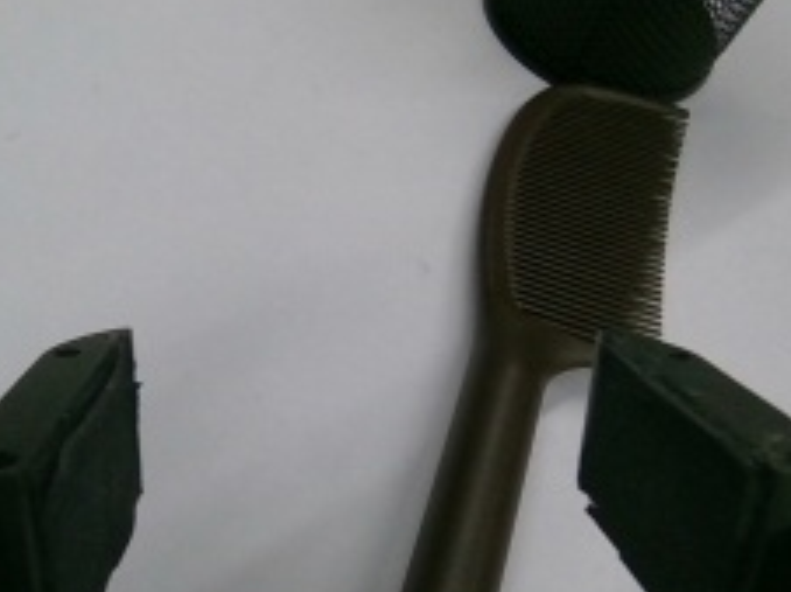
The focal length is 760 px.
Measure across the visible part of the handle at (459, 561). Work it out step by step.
Physical span ≈ 1.8 cm
Edges: (417, 549), (501, 573)
Span in the image = √((501 - 417)² + (573 - 549)²) = 87 px
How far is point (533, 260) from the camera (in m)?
0.201
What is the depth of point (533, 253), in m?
0.202
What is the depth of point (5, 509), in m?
0.070
